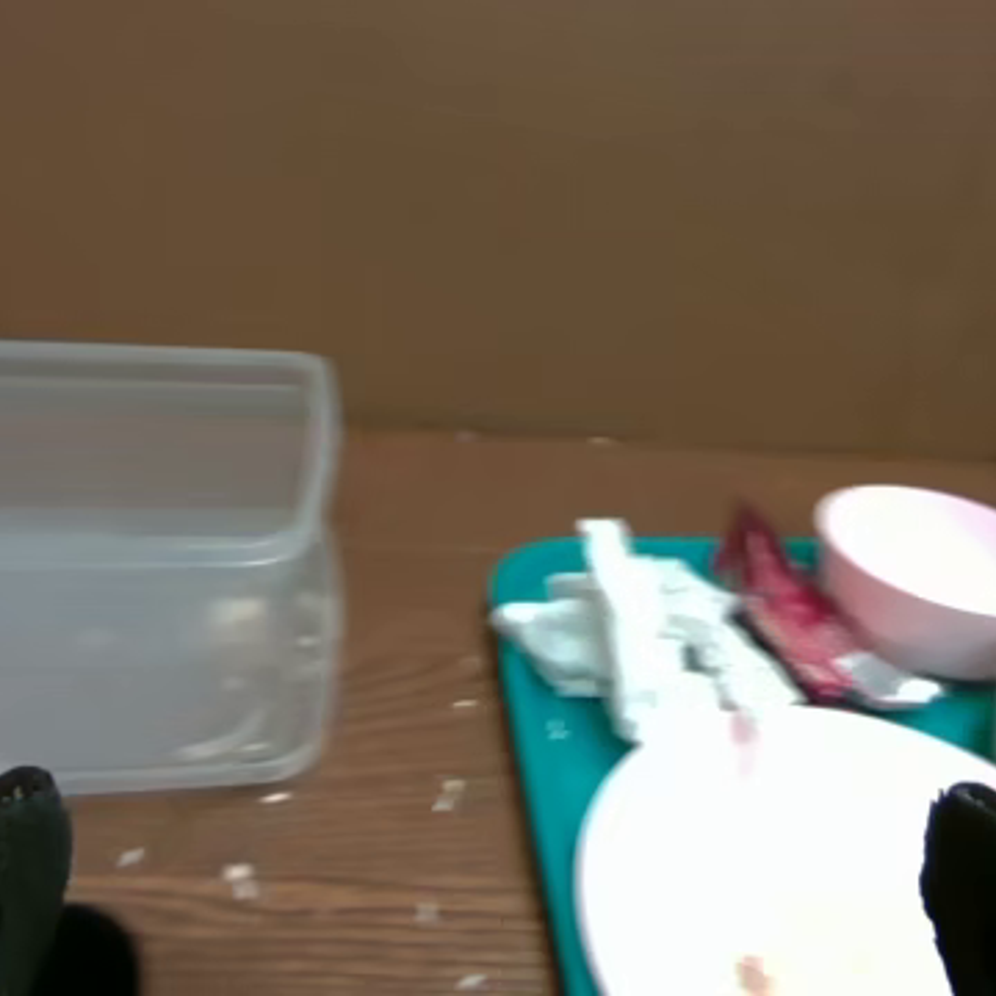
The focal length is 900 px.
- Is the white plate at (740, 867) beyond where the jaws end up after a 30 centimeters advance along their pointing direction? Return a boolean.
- false
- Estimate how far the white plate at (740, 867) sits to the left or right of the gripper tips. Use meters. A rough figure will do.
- right: 0.08 meters
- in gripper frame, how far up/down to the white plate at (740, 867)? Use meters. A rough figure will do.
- down: 0.17 meters
